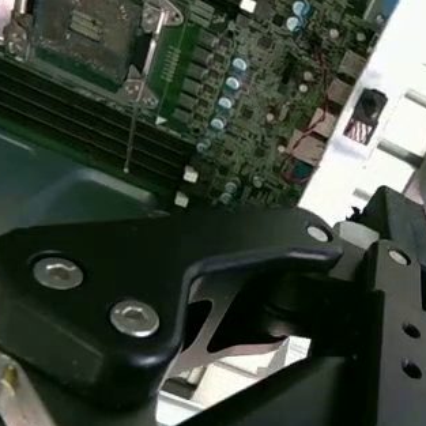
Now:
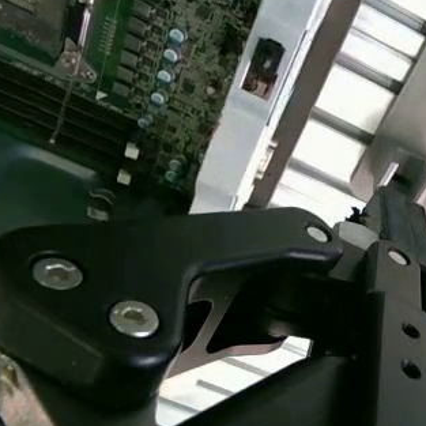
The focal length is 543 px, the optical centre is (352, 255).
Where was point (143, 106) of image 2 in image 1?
[201, 131]
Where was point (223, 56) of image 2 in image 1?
[284, 84]
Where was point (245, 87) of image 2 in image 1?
[347, 133]
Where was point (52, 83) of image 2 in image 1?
[113, 109]
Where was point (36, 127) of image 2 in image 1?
[96, 151]
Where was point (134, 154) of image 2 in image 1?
[192, 178]
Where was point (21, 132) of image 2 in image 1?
[80, 155]
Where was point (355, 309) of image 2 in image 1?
on the gripper
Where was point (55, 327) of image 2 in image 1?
on the gripper
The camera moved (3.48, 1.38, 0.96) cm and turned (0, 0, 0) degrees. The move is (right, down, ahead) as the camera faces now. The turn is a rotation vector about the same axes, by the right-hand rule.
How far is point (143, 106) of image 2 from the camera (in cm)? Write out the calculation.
In image 1: (201, 131)
Lens distortion: small
Without the rotation = (201, 131) rotated by (0, 0, 0) degrees = (201, 131)
Shift in x = 201 - 143 = 58 px
Pixels from centre = 201 - 352 = -151 px
Depth = (focal length * move right - pixels from centre * move ahead) / shift = (543 * 3.48 - (-151) * 0.96) / 58 = (1889.64 - (-144.96)) / 58 = 2034.6 / 58 = 35.1 cm
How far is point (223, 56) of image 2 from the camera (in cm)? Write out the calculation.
In image 1: (284, 84)
Lens distortion: small
Without the rotation = (284, 84) rotated by (0, 0, 0) degrees = (284, 84)
Shift in x = 284 - 223 = 61 px
Pixels from centre = 284 - 352 = -68 px
Depth = (focal length * move right - pixels from centre * move ahead) / shift = (543 * 3.48 - (-68) * 0.96) / 61 = (1889.64 - (-65.28)) / 61 = 1954.92 / 61 = 32.0 cm
